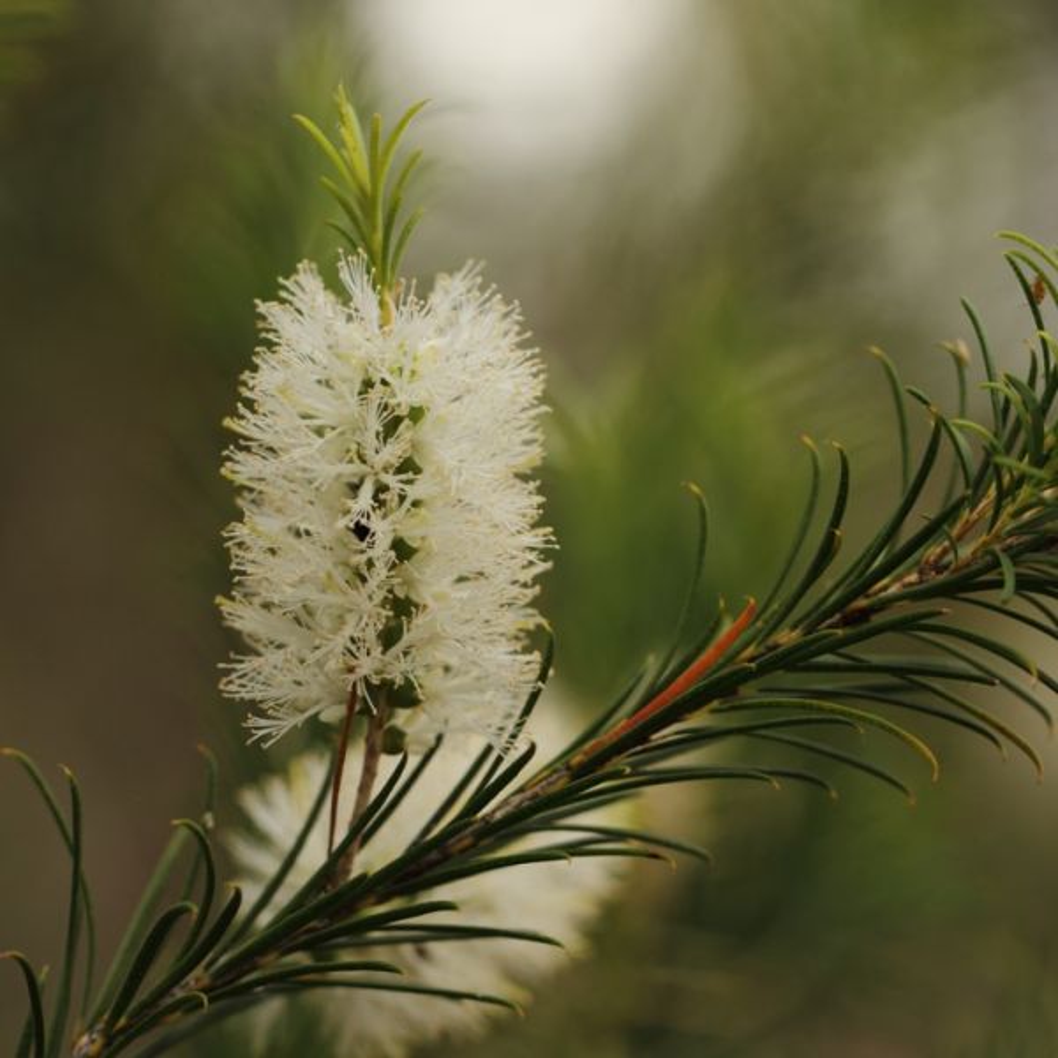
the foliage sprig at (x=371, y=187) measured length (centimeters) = 1.9
